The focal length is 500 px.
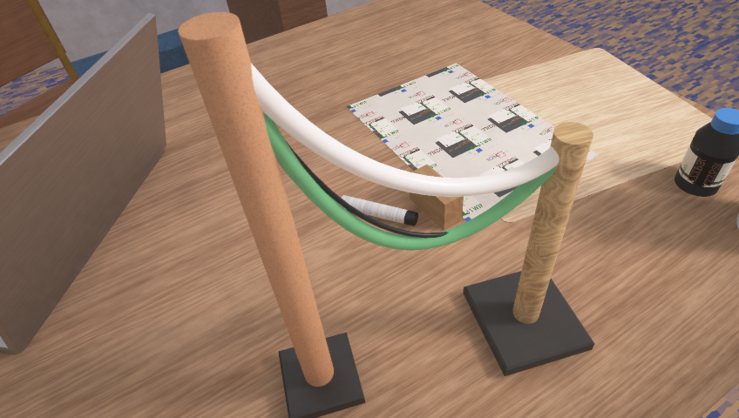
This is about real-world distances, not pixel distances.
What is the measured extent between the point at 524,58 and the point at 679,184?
0.340m

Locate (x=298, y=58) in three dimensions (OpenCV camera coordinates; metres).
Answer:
(-0.126, -0.267, 0.884)

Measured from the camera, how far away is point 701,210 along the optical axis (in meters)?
0.566

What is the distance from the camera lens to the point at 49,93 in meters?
1.843

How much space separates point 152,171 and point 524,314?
1.716 feet

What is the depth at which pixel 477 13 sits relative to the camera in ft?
3.133

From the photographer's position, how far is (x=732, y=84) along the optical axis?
91.81 inches

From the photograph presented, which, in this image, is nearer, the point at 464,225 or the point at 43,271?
the point at 464,225

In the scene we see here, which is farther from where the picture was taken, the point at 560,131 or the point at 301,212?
the point at 301,212

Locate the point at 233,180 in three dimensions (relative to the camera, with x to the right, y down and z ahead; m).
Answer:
(-0.073, -0.015, 0.270)

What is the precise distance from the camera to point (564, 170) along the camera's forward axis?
1.088 ft

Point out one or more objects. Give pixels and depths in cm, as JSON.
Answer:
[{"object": "bottle", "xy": [710, 155], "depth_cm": 54.3}, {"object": "marker", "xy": [383, 211], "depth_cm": 58.3}, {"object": "laptop", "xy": [76, 178], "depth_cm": 50.6}]

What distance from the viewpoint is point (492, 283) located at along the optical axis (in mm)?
500

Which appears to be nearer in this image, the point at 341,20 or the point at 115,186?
the point at 115,186

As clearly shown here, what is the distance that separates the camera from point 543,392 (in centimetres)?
43.4

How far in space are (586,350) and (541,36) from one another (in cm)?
61.2

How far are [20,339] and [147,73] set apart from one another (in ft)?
1.043

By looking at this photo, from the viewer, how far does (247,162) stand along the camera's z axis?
0.255 m
